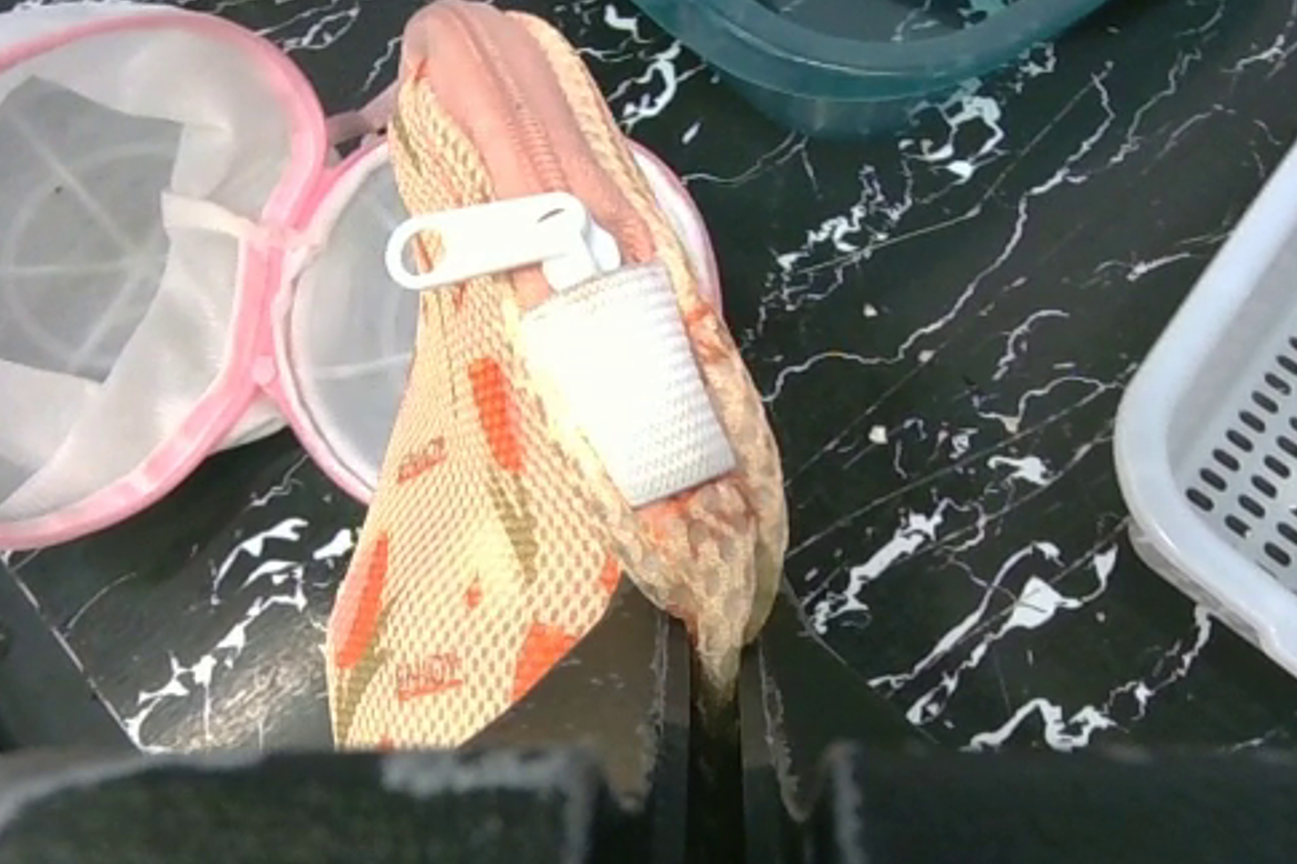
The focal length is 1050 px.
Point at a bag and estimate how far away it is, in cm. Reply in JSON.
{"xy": [121, 250], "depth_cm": 38.5}
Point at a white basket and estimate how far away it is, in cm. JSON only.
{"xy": [1282, 496], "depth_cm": 37.0}
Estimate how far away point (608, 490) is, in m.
0.103
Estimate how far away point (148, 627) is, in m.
0.350
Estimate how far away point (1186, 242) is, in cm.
40.8
